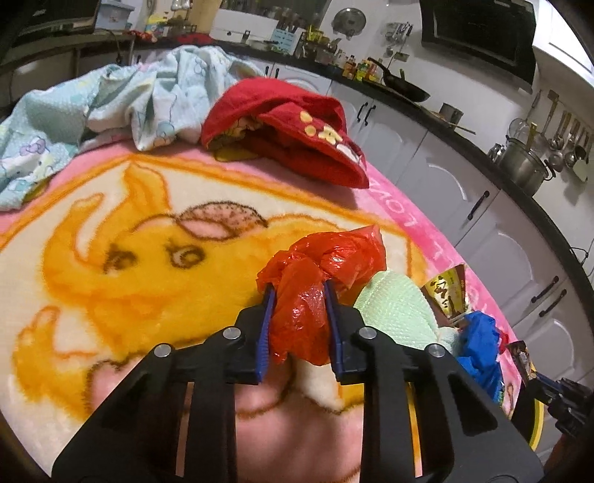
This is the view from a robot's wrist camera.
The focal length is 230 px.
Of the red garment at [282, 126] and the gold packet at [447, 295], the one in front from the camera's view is the gold packet.
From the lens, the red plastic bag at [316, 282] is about 104 mm away.
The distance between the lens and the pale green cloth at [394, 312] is 144 mm.
